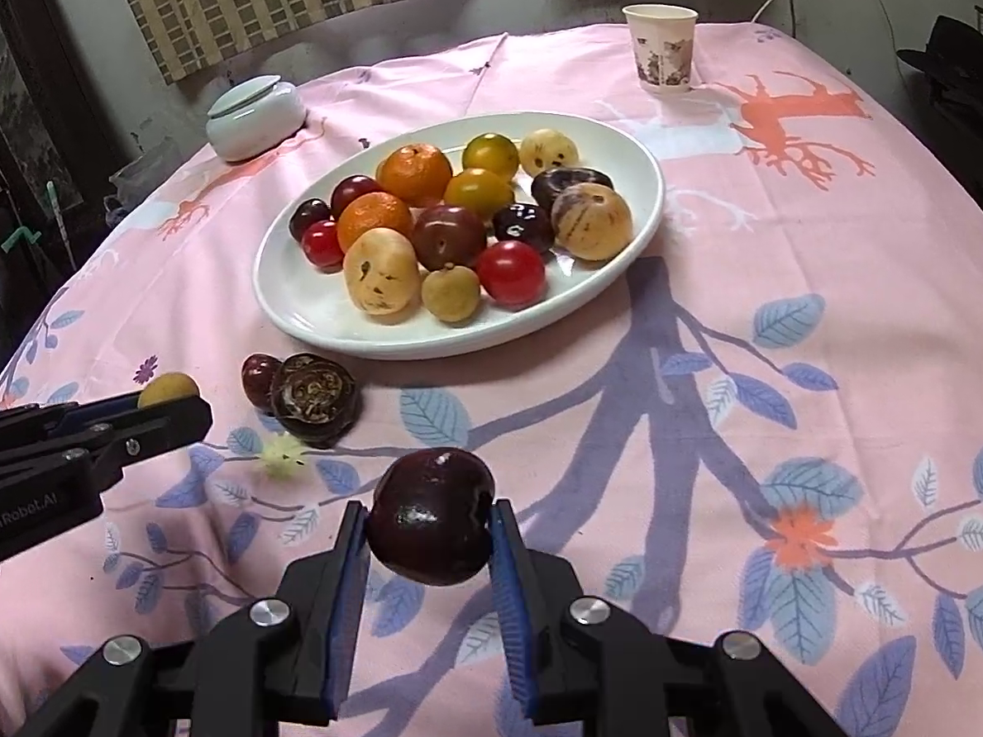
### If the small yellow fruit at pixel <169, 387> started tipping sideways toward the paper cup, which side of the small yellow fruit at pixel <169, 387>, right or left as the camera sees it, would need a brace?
Right

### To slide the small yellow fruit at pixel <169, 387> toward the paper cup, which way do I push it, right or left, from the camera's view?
Right

